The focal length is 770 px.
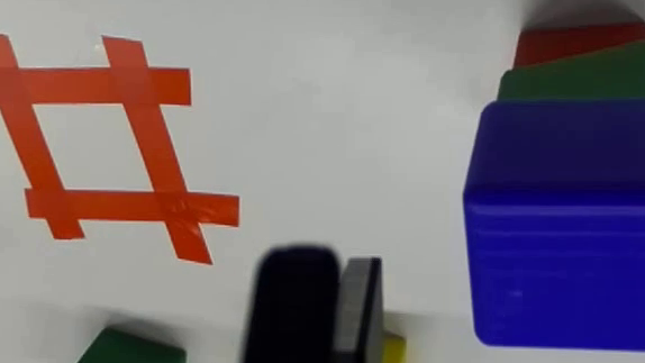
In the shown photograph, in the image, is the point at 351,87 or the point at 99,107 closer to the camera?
the point at 351,87

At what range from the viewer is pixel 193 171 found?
1.258 feet

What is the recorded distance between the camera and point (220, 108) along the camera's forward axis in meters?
0.360

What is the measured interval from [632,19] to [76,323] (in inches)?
13.73

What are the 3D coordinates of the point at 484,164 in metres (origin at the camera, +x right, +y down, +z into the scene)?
(0.039, -0.004, 0.179)

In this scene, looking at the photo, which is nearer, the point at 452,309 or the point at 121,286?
the point at 452,309

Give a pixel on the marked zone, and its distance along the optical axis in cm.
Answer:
(156,143), 38.1 cm

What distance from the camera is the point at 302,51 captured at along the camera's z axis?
1.090 ft

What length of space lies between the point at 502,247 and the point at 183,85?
0.717 ft

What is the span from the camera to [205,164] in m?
0.380

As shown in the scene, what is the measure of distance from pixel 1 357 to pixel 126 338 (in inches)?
3.82

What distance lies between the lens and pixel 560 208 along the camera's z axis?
0.166m

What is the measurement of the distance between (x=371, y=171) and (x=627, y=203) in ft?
0.654

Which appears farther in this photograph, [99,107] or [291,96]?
[99,107]

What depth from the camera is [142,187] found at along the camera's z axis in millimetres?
399

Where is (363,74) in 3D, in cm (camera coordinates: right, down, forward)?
(1.8, -4.6, 33.0)

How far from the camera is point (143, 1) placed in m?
0.341

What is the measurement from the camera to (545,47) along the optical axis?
0.281 m
